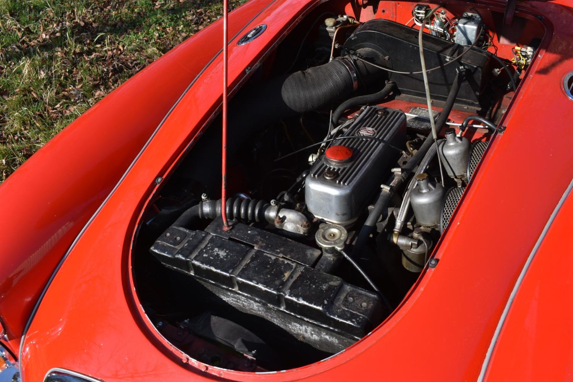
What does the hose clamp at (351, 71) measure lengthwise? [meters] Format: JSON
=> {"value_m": 0.10}
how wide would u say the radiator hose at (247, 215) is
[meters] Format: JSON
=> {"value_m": 0.06}
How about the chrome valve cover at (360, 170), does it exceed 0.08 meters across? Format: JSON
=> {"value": true}
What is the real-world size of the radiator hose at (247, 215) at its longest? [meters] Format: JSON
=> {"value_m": 0.32}
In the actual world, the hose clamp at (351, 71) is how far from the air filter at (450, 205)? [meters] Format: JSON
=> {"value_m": 0.67}
